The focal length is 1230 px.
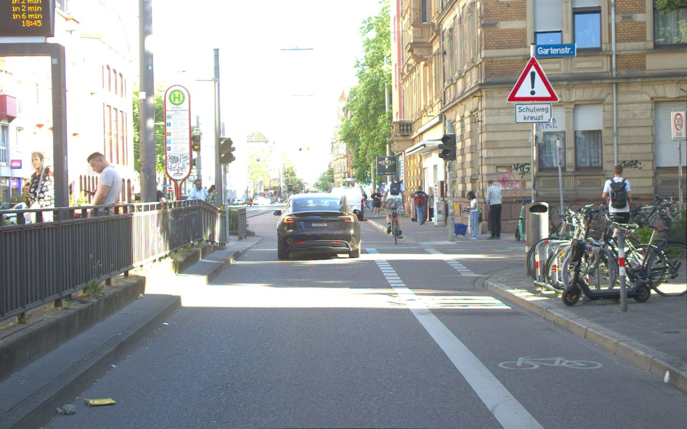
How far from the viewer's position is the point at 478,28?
42494 millimetres

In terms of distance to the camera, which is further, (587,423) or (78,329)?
(78,329)

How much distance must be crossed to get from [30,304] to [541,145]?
2962 cm

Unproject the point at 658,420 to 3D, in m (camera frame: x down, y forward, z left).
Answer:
(1.40, 8.20, -2.12)

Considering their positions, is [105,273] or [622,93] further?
[622,93]

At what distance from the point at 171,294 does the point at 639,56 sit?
24687mm

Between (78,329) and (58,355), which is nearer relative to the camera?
(58,355)

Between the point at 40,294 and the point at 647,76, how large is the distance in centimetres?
2967

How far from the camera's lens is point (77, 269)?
1214 cm

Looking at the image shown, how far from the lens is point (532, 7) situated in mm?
38403

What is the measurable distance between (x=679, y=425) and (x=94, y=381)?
441 centimetres

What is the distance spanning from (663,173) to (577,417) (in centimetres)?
3038

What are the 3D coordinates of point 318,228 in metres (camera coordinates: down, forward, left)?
(0.39, 26.02, 0.47)

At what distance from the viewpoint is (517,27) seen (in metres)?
38.5

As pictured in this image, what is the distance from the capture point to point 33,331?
1001cm

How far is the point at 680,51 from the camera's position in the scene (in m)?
37.2

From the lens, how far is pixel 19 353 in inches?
363

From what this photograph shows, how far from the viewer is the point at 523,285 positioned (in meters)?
19.0

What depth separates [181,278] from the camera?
19.1 meters

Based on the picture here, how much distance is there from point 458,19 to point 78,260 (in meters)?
38.0

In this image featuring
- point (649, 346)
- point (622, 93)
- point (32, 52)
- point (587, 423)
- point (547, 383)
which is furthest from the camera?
point (622, 93)

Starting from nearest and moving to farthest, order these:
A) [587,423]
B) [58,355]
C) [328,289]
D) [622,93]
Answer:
[587,423] < [58,355] < [328,289] < [622,93]

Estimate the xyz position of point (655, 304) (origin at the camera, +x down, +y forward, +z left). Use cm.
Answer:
(115, 1504, -385)
